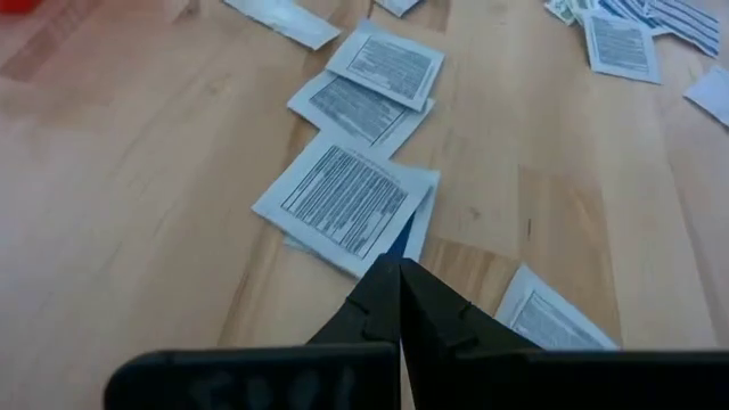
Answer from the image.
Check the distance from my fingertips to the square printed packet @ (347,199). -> 44 millimeters
